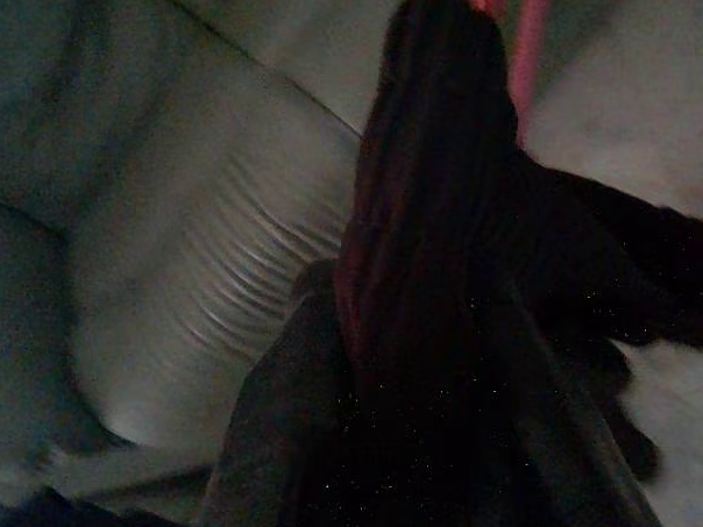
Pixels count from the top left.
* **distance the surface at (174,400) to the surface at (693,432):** 706mm
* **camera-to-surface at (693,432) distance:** 606mm
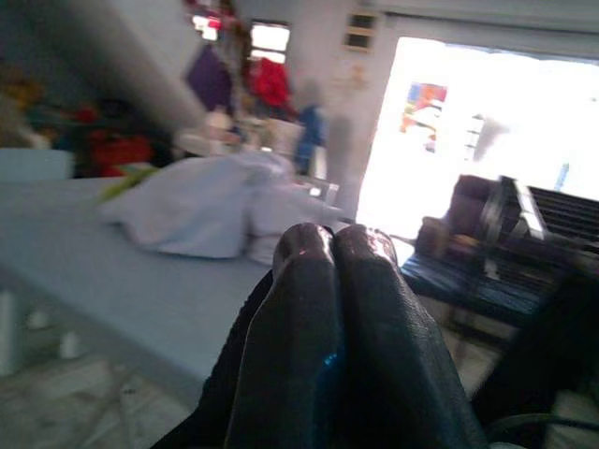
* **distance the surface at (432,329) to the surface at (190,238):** 548mm
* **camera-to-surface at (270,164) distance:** 634mm
